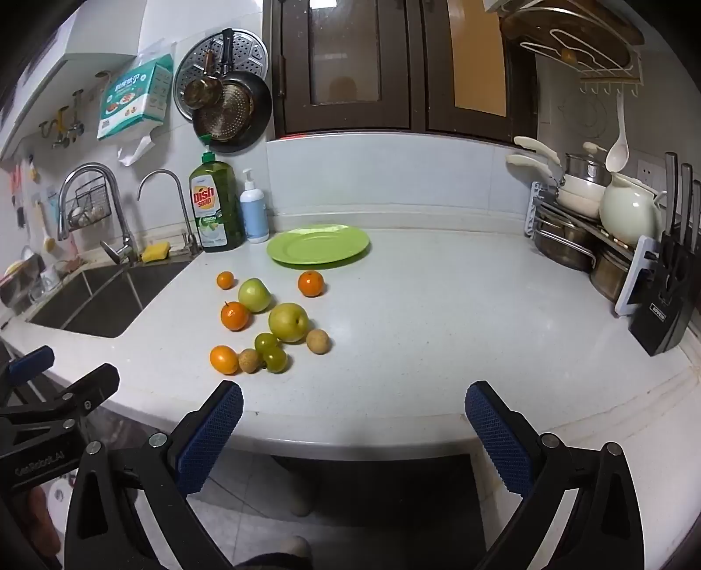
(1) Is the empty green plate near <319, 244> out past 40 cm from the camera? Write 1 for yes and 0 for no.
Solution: 1
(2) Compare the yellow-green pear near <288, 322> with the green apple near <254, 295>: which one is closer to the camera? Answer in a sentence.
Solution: Weighing the yellow-green pear near <288, 322> against the green apple near <254, 295> for camera distance, the nearer is the yellow-green pear.
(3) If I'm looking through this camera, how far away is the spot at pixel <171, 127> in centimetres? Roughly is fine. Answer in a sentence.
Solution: The estimated depth of the spot at pixel <171, 127> from the camera is 52 cm.
